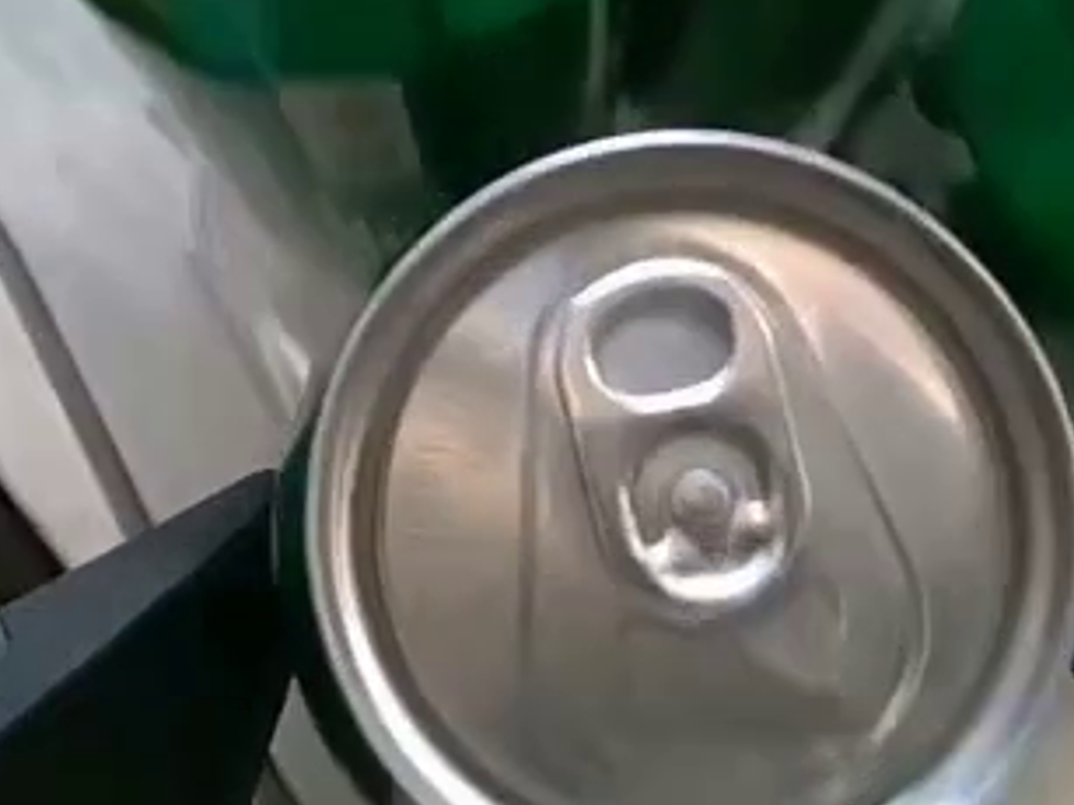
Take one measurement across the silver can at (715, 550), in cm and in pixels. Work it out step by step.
Actual size: about 5.5 cm
Endpoints: (342, 364), (1039, 713)
Size in pixels = sqrt((1039 - 342)^2 + (713 - 364)^2) = 779 px
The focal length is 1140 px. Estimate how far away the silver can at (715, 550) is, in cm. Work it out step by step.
Depth = focal length * actual size / size in pixels = 1140 * 5.5 / 779 = 8.0 cm
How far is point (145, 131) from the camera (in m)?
0.222
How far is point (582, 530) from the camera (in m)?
0.081
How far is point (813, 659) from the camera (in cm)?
7.9
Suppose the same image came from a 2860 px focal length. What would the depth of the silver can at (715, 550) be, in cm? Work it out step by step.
Depth = focal length * actual size / size in pixels = 2860 * 5.5 / 779 = 20.2 cm
